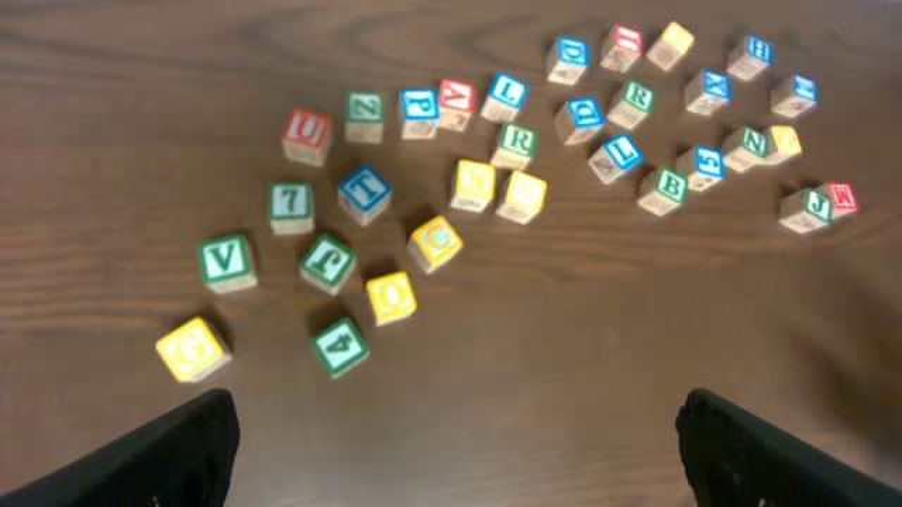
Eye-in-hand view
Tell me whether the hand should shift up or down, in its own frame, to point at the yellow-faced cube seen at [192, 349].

For pointing at the yellow-faced cube seen at [192, 349], the required vertical shift in the gripper frame is down.

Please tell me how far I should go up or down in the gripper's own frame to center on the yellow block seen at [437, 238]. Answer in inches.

In the gripper frame, the vertical correction needed to align with the yellow block seen at [437, 238] is 2.8 in down.

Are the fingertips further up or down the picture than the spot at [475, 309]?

In the picture, the fingertips appear further down.

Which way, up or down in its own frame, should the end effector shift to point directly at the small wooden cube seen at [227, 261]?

In gripper coordinates, the vertical direction toward the small wooden cube seen at [227, 261] is down.

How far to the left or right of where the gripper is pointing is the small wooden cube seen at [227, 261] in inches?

The lateral offset of the small wooden cube seen at [227, 261] from the gripper fingertips is 6.1 in left.

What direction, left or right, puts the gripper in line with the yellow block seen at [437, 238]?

Aligning the TCP with the yellow block seen at [437, 238] requires a shift to the left.

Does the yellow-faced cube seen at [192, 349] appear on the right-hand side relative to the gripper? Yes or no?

No.

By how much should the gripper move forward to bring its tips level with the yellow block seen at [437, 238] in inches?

To be level with the yellow block seen at [437, 238], the gripper must still advance 9.8 in.

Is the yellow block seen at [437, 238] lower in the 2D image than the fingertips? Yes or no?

No.

